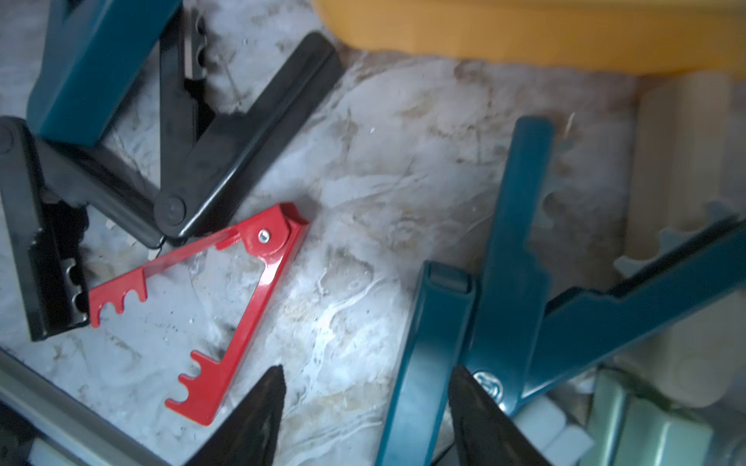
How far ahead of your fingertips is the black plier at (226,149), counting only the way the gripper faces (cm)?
9.1

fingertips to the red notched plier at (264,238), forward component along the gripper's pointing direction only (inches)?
2.7

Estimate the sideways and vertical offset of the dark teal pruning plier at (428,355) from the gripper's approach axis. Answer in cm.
right by 2.9, then down by 2.1

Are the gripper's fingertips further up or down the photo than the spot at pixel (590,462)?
up

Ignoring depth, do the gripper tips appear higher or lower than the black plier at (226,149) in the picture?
lower

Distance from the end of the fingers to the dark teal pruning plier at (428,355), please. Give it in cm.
4.6

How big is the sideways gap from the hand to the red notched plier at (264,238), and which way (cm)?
left by 6.0

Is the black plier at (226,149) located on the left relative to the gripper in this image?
yes

